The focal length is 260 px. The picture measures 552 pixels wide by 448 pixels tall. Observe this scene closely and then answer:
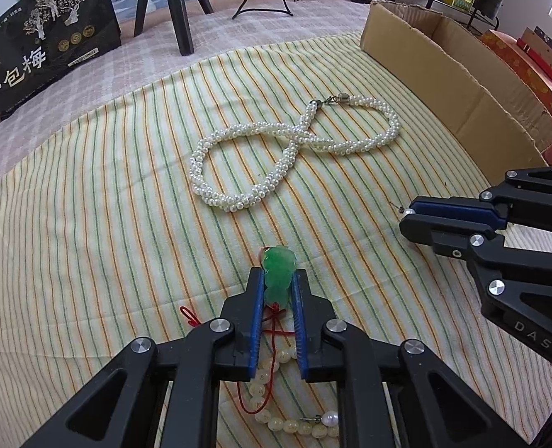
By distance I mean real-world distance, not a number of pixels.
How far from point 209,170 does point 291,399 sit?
0.14 metres

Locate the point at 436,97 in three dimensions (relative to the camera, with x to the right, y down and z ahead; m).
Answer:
(0.147, -0.113, 0.177)

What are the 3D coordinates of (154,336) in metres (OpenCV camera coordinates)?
(-0.062, 0.058, 0.111)

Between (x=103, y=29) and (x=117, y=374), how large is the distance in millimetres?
373

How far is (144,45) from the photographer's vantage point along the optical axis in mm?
229

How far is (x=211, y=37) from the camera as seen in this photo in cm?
23.2

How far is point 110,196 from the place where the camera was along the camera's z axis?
0.14 metres

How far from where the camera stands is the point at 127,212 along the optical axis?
0.14m

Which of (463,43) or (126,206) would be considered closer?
(126,206)

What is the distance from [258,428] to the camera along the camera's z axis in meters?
0.10

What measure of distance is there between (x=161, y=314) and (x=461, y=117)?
0.26 m

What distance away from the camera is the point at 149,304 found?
11.8 centimetres

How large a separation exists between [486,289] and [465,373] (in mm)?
85

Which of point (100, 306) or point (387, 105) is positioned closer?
point (100, 306)

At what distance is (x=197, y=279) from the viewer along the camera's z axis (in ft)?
0.41

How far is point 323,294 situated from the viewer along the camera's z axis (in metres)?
0.13

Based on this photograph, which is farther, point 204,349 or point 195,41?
point 195,41
